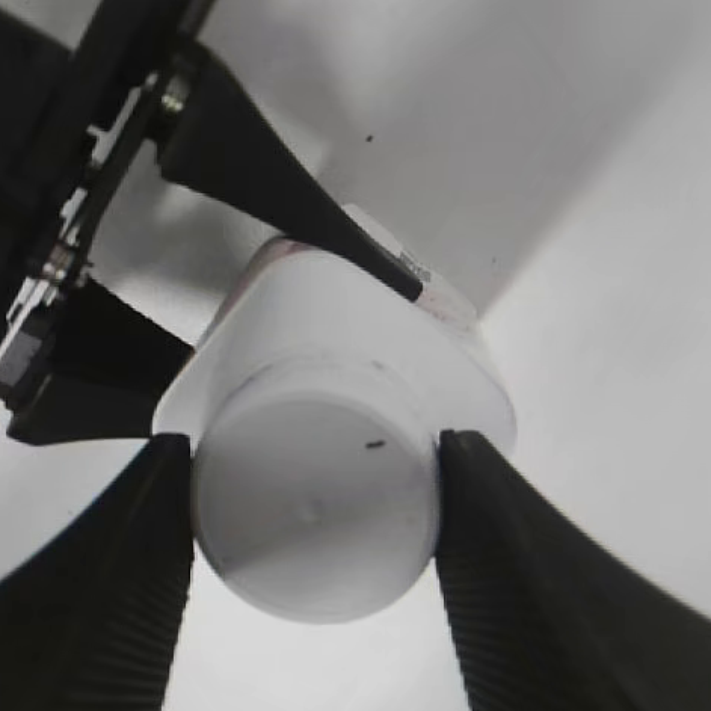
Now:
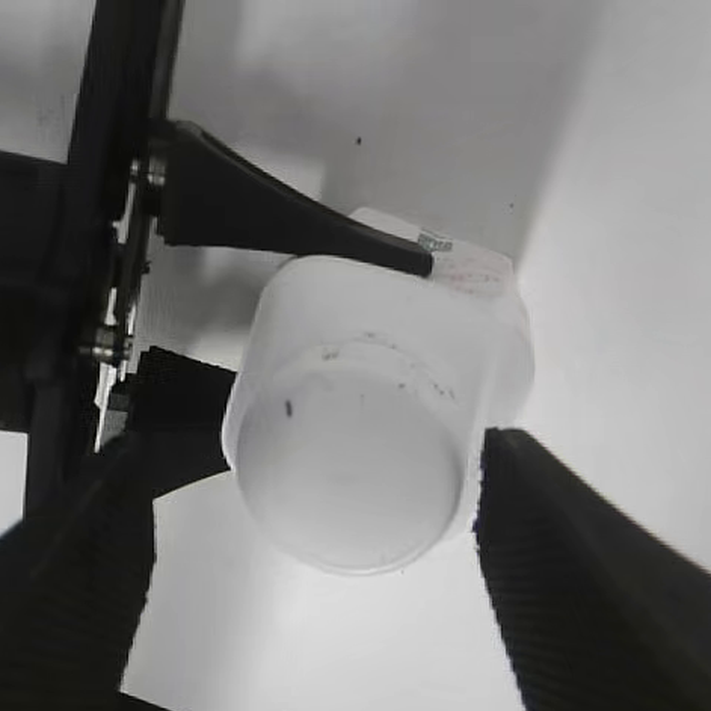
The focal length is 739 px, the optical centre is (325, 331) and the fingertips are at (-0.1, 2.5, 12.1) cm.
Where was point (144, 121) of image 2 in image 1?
[172, 33]
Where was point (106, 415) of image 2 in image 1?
[16, 337]
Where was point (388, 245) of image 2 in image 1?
[387, 260]
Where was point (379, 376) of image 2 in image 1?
[371, 407]
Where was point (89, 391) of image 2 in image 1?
[5, 303]
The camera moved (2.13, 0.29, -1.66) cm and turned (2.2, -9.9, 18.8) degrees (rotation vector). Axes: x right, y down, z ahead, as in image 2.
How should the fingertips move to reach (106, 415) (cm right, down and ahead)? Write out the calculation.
Match in image 1: (16, 337)
Lens distortion: small
Without the rotation = (16, 337) rotated by (-2.2, 9.9, -18.8) degrees = (176, 438)
Parallax in x = 176 − 106 = 70 px
Pixels from centre = 176 − 325 = -149 px
Depth = (focal length × move right − pixels from centre × move ahead) / parallax = (739 × 2.13 − (-149) × (-1.66)) / 70 = (1574.07 − 247.34) / 70 = 1326.73 / 70 = 19.0 cm
Right of the camera = (x − centre x) × depth / focal length = (106 − 325) × 19.0 / 739 = -5.6 cm
Down from the camera = (y − centre y) × depth / focal length = (415 − 331) × 19.0 / 739 = 2.2 cm
Offset = (right, down, depth) − fingertips = (-5.6, 2.2, 19.0) − (-0.1, 2.5, 12.1) = (-5.5, -0.3, 6.9) cm
Would closing now pinch that exact spot? no
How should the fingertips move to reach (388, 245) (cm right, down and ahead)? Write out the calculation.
Match in image 1: (387, 260)
Lens distortion: small
Without the rotation = (387, 260) rotated by (-2.2, 9.9, -18.8) degrees = (493, 249)
Parallax in x = 493 − 388 = 105 px
Pixels from centre = 493 − 325 = 168 px
Depth = (focal length × move right − pixels from centre × move ahead) / parallax = (739 × 2.13 − 168 × (-1.66)) / 105 = (1574.07 − (-278.88)) / 105 = 1852.95 / 105 = 17.6 cm
Right of the camera = (x − centre x) × depth / focal length = (388 − 325) × 17.6 / 739 = 1.5 cm
Down from the camera = (y − centre y) × depth / focal length = (245 − 331) × 17.6 / 739 = -2.0 cm
Offset = (right, down, depth) − fingertips = (1.5, -2.0, 17.6) − (-0.1, 2.5, 12.1) = (1.6, -4.5, 5.5) cm
Would closing now pinch that exact spot? no
